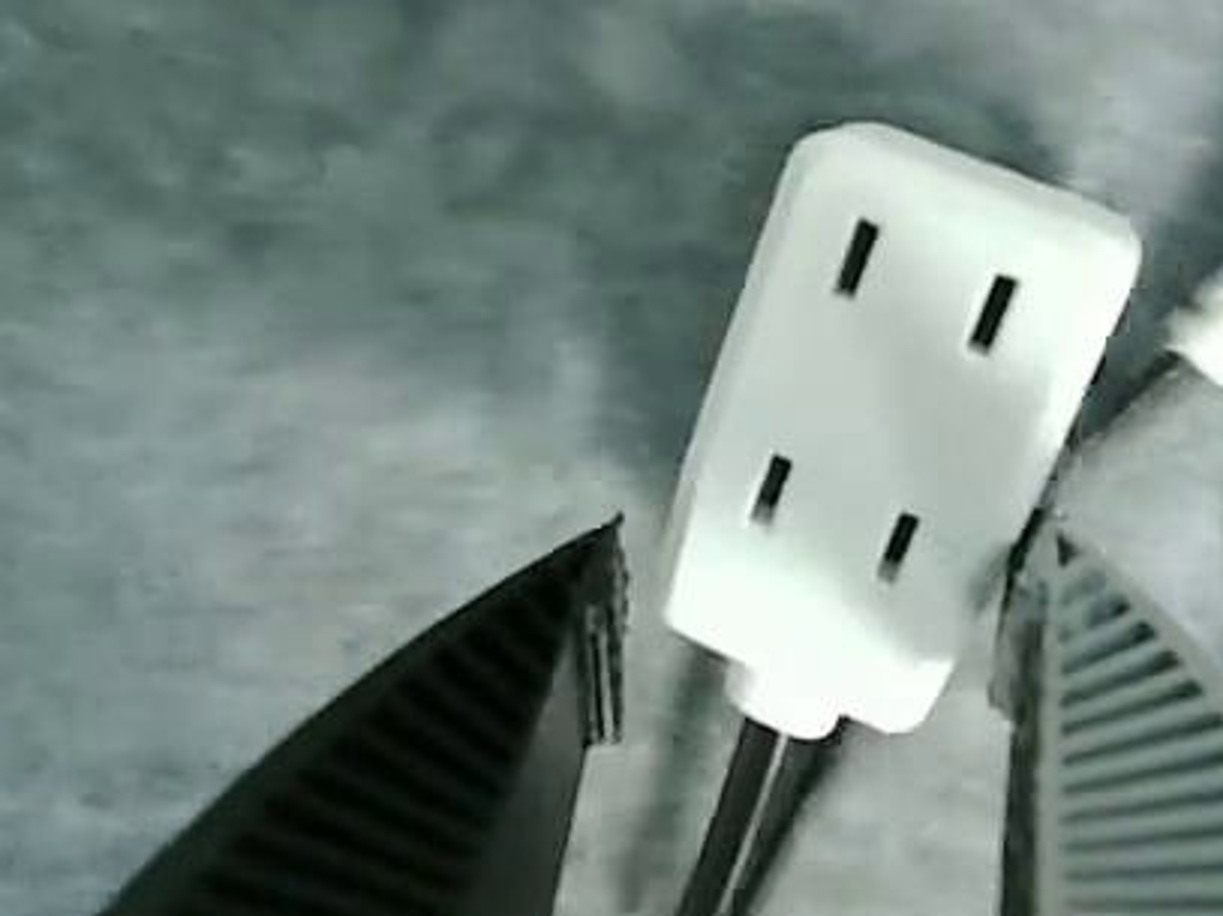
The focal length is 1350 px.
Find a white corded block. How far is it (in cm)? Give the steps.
Pixel: (933, 295)
Opposite edges: (773, 728), (981, 164)
Size in pixels = sqrt((981 - 773)^2 + (728 - 164)^2) = 601 px
True size: about 5.8 cm
Distance from the camera = focal length * true size / size in pixels = 1350 * 5.8 / 601 = 13.0 cm
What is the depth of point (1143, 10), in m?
0.132
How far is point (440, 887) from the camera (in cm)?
9.0
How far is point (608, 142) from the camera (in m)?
0.141
